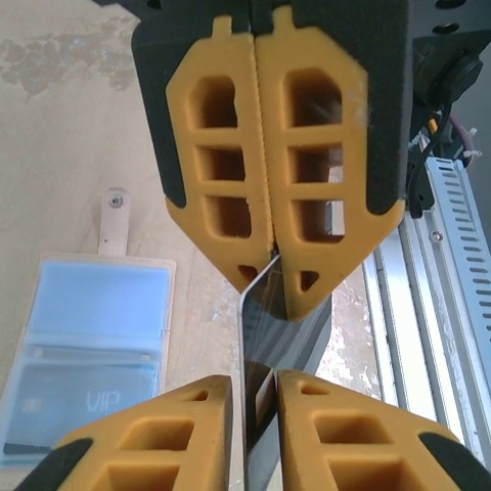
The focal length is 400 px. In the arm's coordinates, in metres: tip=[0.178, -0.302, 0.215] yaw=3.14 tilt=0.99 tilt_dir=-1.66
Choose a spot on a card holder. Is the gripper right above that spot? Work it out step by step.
Card holder: at (103, 302)
Where the gripper would land: (250, 388)
Offset right in the image ≈ -0.087 m
Offset up in the image ≈ 0.094 m
Image right, in the arm's axes = (cos(yaw), sin(yaw)) = (cos(3.14), sin(3.14)) = (-1.000, 0.002)
Image up, in the arm's axes = (-sin(yaw), cos(yaw)) = (-0.002, -1.000)
Move = offset right × image right + offset up × image up = -0.087 × (-1.000, 0.002) + 0.094 × (-0.002, -1.000) = (0.087, -0.094) m
Goal = tip + move = (0.178, -0.302) + (0.087, -0.094) = (0.265, -0.396) m
Length of the move = √(0.087² + (-0.094)²) = 0.128 m
Lined up (within 0.02 m)? 0.128 ≥ 0.02, so no
